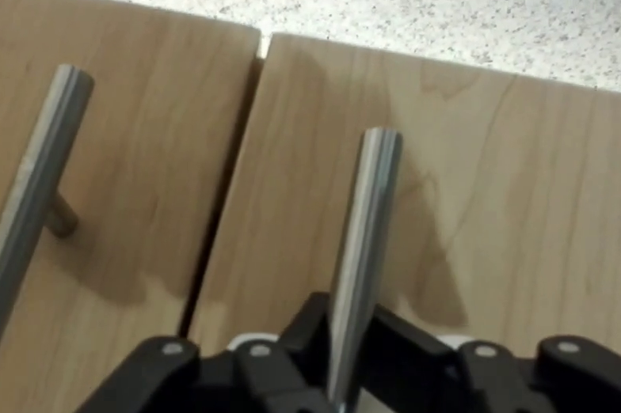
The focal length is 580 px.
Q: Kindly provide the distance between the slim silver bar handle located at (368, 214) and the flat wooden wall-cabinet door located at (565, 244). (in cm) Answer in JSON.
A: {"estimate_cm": 7.5}
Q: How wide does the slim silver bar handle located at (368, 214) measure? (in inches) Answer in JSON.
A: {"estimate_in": 0.4}
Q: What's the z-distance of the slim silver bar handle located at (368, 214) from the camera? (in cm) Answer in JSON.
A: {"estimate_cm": 14.9}
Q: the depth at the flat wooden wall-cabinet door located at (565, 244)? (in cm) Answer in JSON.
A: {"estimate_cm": 18.0}
